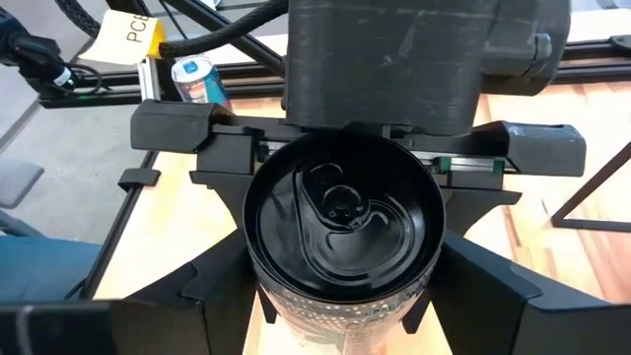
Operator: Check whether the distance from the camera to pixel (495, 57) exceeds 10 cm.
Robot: no
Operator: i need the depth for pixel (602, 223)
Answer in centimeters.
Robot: 33.9 cm
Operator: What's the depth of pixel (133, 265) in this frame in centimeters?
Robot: 38.7 cm
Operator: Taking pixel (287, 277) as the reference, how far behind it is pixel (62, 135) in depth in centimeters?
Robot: 175.4 cm
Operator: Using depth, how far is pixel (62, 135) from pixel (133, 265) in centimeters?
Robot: 193.5 cm
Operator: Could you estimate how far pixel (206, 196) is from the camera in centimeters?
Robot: 43.2 cm
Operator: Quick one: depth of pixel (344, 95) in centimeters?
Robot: 7.6 cm
